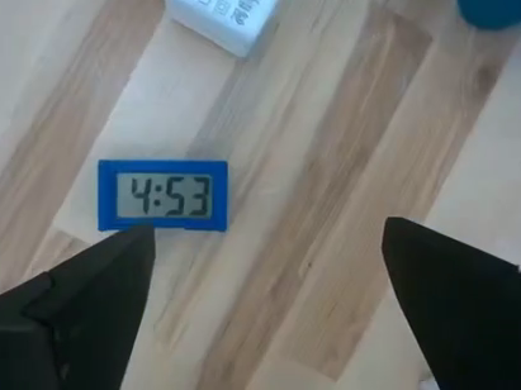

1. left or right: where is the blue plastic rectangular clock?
left
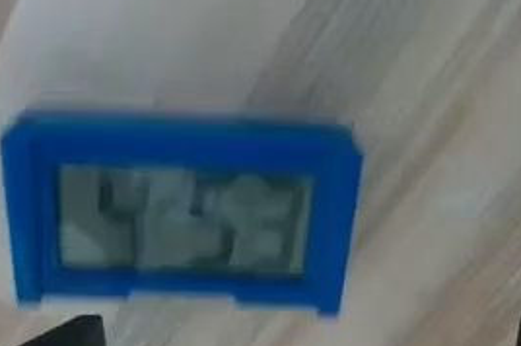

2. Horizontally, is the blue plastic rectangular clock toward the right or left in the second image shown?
left
